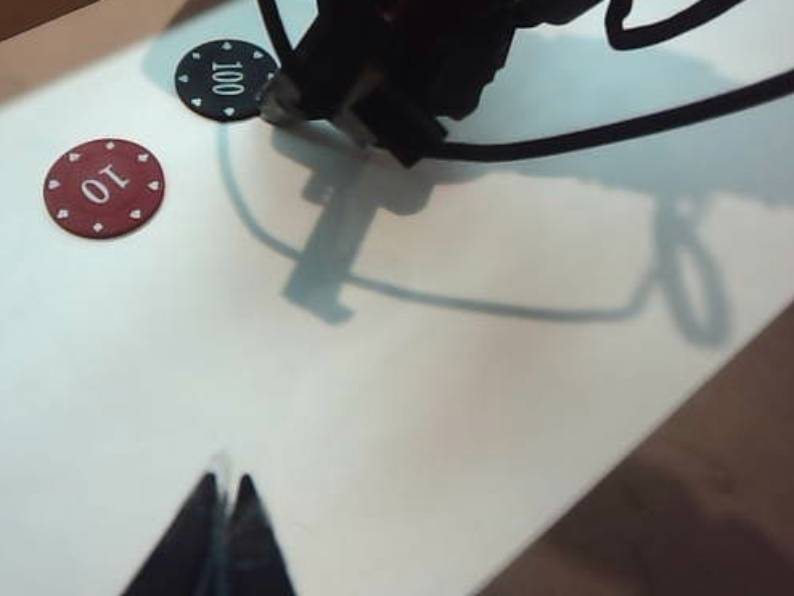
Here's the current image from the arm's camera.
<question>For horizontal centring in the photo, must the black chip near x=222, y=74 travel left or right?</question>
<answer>Right</answer>
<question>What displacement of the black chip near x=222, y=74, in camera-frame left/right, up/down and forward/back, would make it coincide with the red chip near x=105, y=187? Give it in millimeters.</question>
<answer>Left by 35 millimetres, down by 42 millimetres and back by 30 millimetres</answer>
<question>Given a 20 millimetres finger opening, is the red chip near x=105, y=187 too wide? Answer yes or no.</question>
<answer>Yes</answer>
